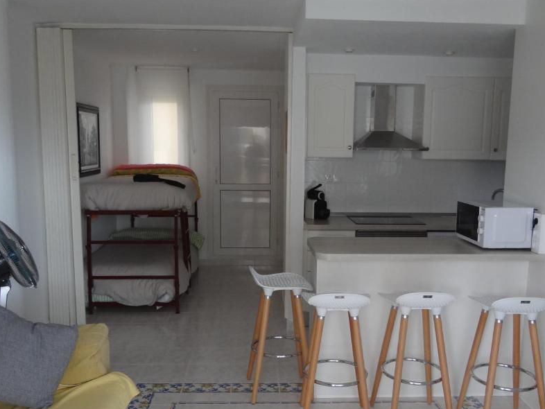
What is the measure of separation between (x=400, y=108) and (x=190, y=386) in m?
3.02

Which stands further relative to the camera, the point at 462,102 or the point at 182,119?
the point at 182,119

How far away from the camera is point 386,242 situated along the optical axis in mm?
3504

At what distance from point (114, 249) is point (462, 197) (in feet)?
11.2

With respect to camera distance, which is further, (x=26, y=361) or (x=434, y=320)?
(x=434, y=320)

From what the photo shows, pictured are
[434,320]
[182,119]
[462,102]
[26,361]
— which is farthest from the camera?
[182,119]

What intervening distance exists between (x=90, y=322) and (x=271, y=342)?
1622 mm

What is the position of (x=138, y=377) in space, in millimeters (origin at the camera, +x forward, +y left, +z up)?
(3619, 852, -1100)

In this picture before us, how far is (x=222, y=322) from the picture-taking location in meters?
4.79

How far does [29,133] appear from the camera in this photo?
417cm

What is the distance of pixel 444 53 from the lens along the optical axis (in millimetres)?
4639

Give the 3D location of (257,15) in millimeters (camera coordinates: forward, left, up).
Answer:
(3952, 100, 1278)

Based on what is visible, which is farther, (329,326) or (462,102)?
(462,102)

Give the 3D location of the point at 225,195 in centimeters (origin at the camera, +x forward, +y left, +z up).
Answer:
(716, 58, 11)

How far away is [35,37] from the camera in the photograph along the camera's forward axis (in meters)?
4.22

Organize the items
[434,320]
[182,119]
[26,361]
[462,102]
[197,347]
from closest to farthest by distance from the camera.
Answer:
[26,361], [434,320], [197,347], [462,102], [182,119]

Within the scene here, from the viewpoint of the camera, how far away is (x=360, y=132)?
5143mm

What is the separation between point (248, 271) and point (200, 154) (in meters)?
1.55

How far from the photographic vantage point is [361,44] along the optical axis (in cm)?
428

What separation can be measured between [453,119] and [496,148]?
1.49ft

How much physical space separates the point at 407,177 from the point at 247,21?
2202 mm

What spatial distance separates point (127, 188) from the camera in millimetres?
4937

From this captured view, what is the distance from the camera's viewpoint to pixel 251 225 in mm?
7199
